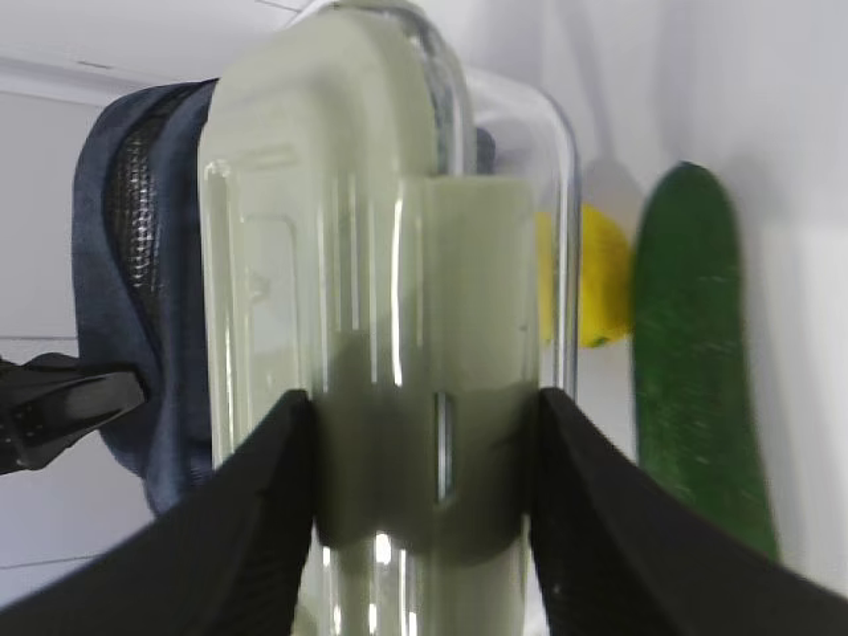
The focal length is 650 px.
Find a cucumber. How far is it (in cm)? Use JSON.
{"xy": [696, 427], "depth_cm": 21.6}
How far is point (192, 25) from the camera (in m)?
0.867
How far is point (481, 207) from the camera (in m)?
0.092
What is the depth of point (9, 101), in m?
1.016
